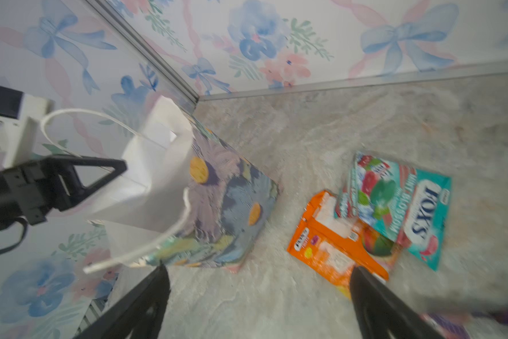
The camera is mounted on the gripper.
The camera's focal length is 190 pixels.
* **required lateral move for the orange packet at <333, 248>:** right
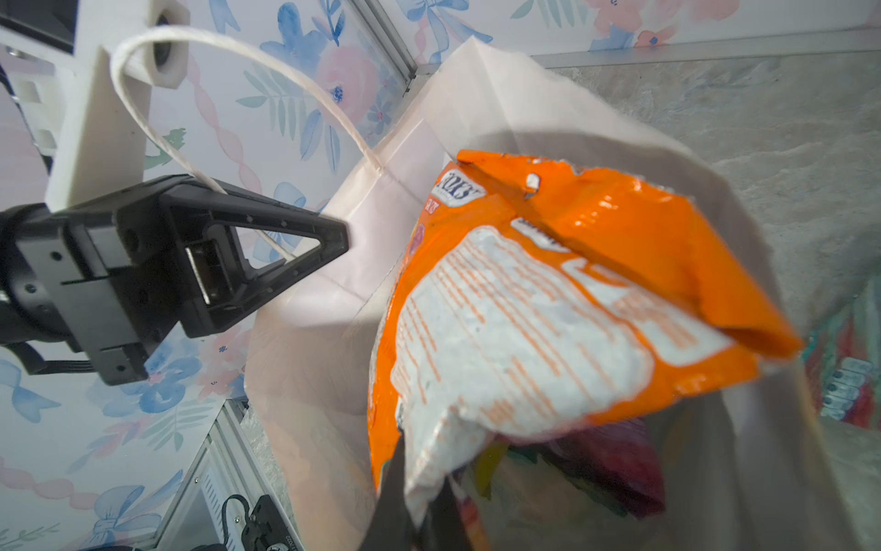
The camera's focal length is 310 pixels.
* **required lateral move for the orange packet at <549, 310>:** right
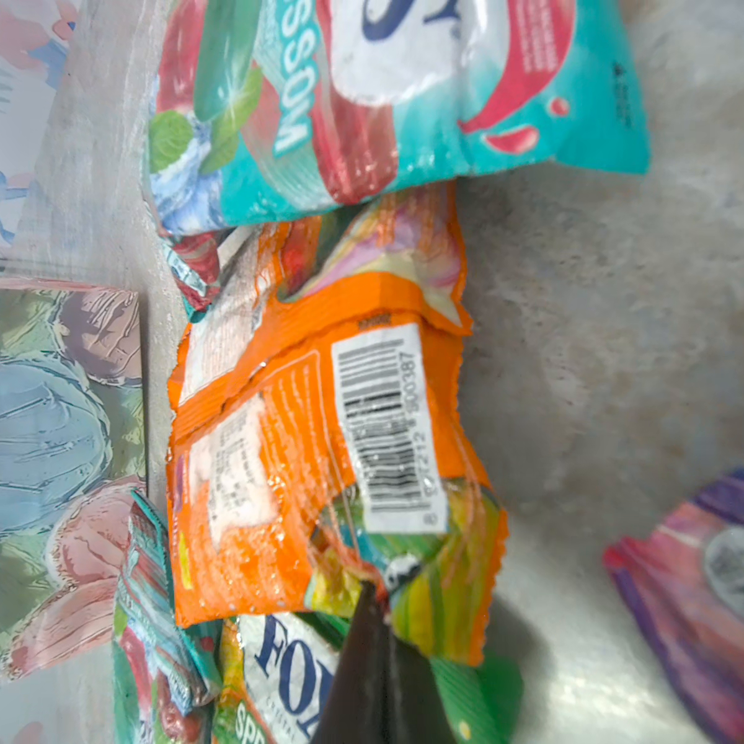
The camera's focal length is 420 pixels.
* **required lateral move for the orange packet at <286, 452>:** left
